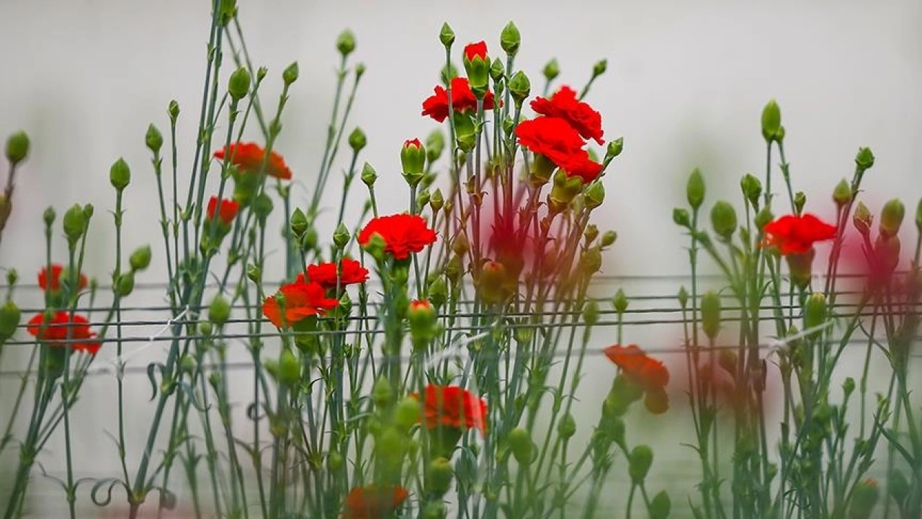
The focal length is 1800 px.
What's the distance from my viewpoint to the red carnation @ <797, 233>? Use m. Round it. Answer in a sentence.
The range from the camera to the red carnation @ <797, 233> is 1.3 m.
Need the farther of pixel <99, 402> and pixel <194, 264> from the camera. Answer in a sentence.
Of pixel <99, 402> and pixel <194, 264>, the camera is farther from pixel <194, 264>.
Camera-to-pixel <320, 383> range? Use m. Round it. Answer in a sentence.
Pixel <320, 383> has a depth from the camera of 1.4 m.
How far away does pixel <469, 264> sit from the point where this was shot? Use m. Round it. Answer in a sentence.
From where the picture was taken, pixel <469, 264> is about 1.5 m away.
